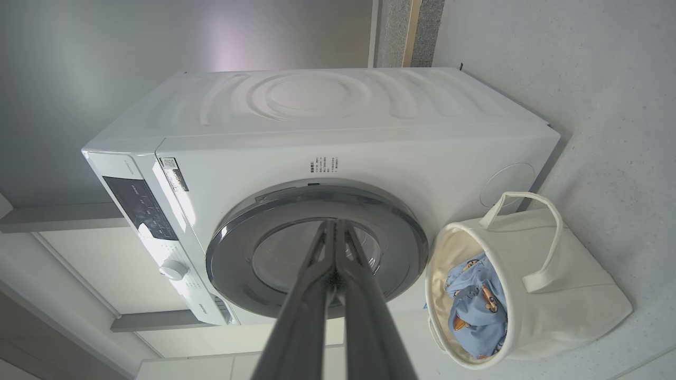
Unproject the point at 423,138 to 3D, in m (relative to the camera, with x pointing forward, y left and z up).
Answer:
(0.442, -0.150, 0.087)

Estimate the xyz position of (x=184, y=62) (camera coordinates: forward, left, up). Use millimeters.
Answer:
(1115, 658, 553)

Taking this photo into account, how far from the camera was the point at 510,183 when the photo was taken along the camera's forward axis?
52.1 centimetres

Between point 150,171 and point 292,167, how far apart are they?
23.0 centimetres

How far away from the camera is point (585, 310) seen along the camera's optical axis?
36.5 cm

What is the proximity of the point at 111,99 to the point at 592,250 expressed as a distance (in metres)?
1.712

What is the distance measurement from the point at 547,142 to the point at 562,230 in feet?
0.642

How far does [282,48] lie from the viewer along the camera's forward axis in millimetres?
1144

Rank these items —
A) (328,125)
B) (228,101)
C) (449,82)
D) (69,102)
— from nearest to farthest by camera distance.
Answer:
(328,125) < (228,101) < (449,82) < (69,102)

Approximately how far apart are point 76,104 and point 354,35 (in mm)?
1299

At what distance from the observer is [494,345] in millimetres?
425

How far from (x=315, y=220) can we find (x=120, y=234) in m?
1.367

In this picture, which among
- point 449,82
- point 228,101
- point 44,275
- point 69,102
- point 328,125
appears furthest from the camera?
point 44,275

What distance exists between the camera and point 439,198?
523 mm

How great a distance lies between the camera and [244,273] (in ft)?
1.954

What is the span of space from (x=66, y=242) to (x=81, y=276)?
0.939 feet

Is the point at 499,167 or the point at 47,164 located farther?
the point at 47,164

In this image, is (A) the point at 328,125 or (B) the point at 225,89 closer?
(A) the point at 328,125

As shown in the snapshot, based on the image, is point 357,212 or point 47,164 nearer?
point 357,212

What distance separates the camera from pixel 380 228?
0.521 meters

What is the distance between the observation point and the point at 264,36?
3.631 ft

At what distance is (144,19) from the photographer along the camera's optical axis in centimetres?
100.7

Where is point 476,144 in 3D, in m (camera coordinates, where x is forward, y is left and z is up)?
(0.451, -0.247, 0.078)
